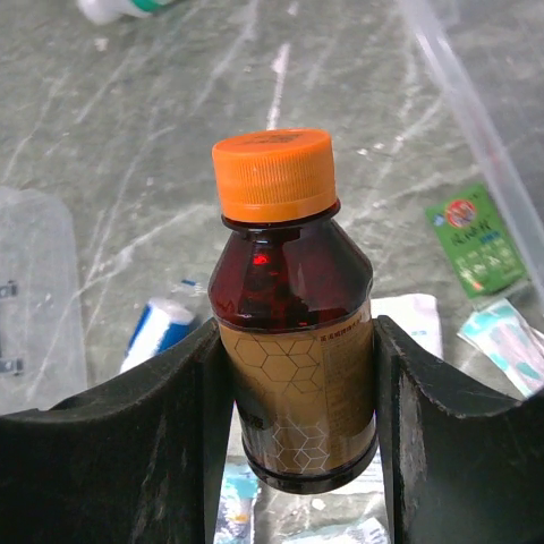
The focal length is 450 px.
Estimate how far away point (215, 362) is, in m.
0.11
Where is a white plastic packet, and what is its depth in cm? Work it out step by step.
Pixel: (532, 359)
Endpoints: (502, 369), (537, 331)
Size in the image = √((537 − 502)² + (369 − 331)²) = 52 px
Actual size ≈ 2.7 cm
Depth = focal length × actual size ÷ size in the image = 450 × 2.7 ÷ 52 = 23.4 cm
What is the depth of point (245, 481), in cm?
29.1
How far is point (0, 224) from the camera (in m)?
0.41
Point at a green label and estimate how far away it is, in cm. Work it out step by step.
Pixel: (470, 229)
Endpoints: (453, 196), (500, 289)
Size in the image = √((500 − 453)² + (289 − 196)²) = 104 px
Actual size ≈ 5.5 cm
Depth = focal length × actual size ÷ size in the image = 450 × 5.5 ÷ 104 = 23.8 cm
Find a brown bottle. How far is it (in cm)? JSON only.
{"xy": [289, 289], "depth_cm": 10.2}
